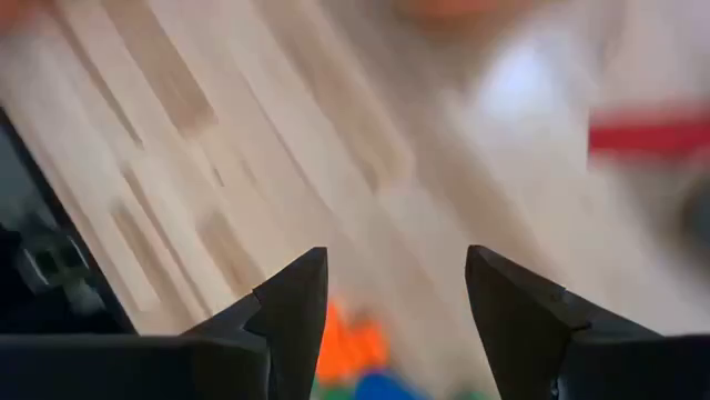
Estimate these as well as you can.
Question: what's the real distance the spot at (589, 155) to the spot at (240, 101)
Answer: 28.5 centimetres

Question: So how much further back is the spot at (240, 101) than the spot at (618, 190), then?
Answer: 7.9 centimetres

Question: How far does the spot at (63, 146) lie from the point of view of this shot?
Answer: 39.7 centimetres

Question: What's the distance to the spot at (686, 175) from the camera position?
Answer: 23.3 centimetres

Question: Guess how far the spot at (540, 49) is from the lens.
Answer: 24.9 centimetres

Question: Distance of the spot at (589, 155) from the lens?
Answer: 24.8 centimetres

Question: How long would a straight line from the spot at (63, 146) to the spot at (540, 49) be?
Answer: 48.3 centimetres

